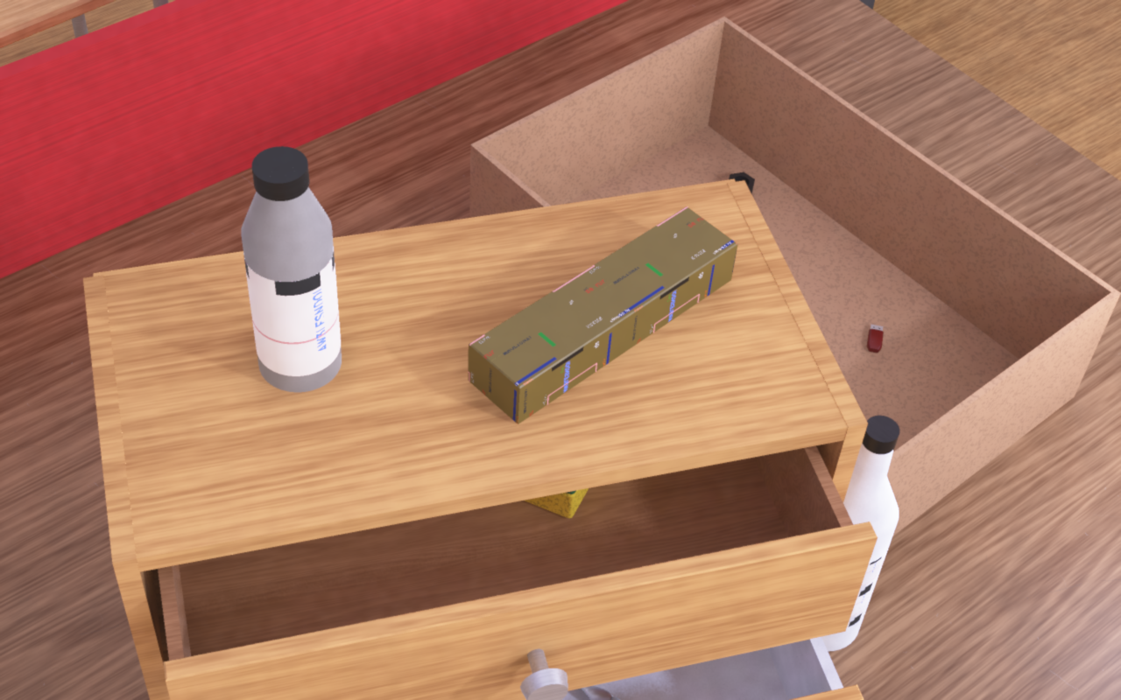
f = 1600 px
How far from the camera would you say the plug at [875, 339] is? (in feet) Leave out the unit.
6.0
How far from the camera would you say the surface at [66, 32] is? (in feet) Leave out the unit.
11.4
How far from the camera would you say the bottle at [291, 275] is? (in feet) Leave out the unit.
2.9
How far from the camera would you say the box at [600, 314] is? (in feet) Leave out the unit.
3.2
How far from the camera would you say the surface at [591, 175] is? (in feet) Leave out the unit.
6.5
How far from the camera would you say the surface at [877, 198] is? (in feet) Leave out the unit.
6.3
